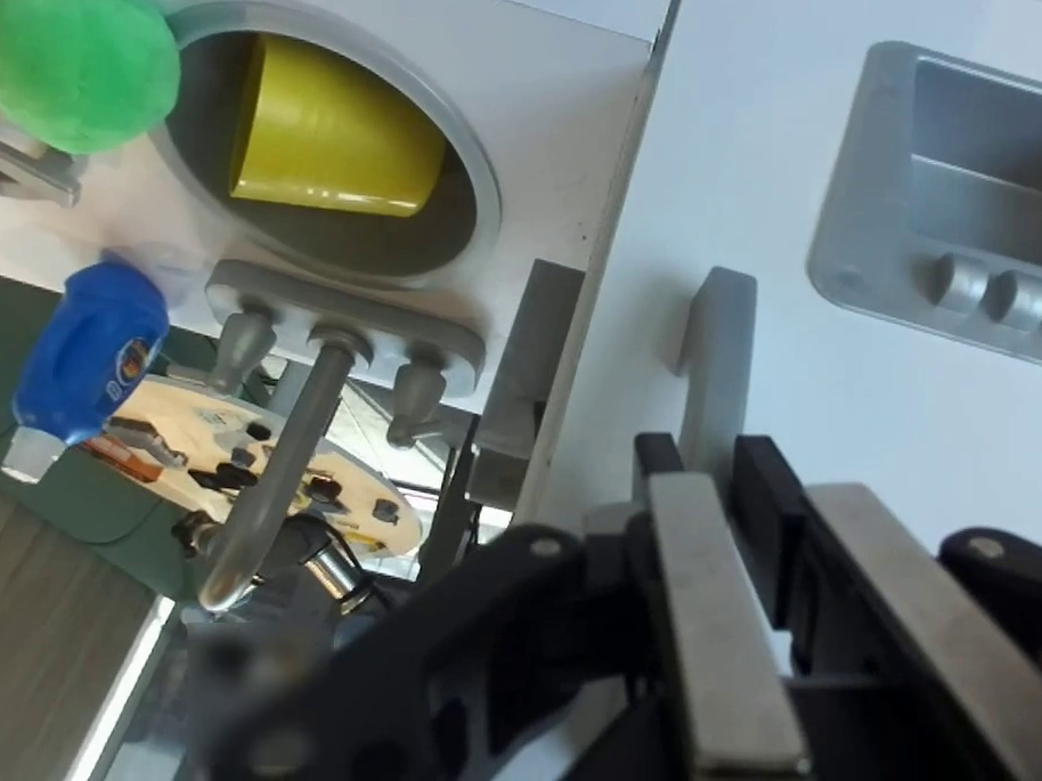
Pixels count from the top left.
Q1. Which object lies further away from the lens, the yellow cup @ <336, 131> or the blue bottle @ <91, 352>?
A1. the blue bottle

